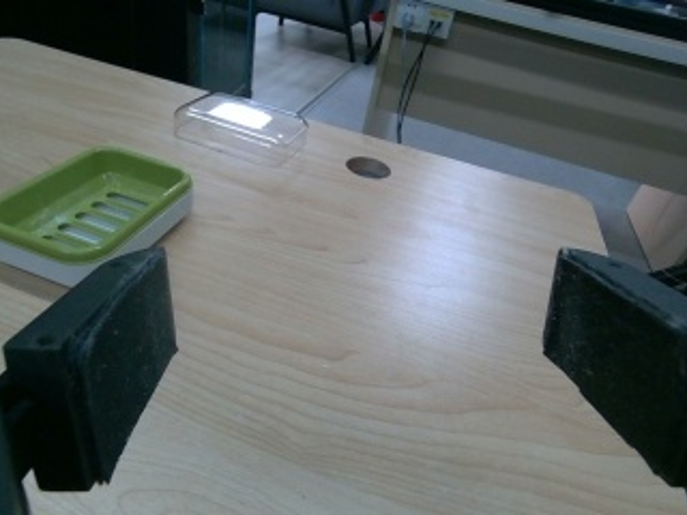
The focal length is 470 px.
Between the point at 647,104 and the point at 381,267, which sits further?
the point at 647,104

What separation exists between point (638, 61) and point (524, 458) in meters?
1.327

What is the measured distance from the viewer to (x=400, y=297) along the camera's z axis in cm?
34.6

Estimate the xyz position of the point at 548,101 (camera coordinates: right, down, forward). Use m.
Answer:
(0.588, -0.448, 1.346)

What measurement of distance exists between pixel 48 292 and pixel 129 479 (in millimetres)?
143

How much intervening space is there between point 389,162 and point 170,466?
39.1 centimetres

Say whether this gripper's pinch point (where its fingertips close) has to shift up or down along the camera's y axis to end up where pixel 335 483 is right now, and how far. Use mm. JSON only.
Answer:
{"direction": "down", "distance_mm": 105}

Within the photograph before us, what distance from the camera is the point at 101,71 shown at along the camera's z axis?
1.987ft

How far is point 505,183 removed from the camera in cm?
53.0

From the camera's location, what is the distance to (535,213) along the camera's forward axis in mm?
484

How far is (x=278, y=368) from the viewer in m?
0.276

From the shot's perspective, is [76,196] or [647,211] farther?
[647,211]

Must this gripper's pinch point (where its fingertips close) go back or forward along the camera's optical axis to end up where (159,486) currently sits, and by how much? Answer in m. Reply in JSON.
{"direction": "forward", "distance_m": 0.099}

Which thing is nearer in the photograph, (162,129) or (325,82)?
(162,129)

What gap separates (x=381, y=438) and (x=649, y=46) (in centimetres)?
133.8

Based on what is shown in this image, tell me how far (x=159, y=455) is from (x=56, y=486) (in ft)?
0.570

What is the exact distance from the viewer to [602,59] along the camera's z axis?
124.0cm

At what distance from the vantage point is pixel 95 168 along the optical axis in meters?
0.369

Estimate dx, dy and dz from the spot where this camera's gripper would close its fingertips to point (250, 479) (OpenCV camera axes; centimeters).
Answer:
(-5.1, 10.0, 10.9)

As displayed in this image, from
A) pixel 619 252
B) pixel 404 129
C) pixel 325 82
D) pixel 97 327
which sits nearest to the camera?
pixel 97 327

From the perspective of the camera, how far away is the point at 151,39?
1354 mm

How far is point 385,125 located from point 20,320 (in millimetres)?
1401

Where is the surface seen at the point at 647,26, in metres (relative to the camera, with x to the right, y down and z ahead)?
(0.775, -0.590, 1.196)

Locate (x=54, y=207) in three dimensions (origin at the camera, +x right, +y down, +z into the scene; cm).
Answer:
(-21.2, -3.7, 33.6)

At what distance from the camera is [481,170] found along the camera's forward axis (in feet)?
1.780

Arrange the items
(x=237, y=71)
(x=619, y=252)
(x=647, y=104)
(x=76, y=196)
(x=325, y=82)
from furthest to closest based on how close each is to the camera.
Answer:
(x=325, y=82), (x=237, y=71), (x=619, y=252), (x=647, y=104), (x=76, y=196)

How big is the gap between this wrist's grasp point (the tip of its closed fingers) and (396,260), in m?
0.270
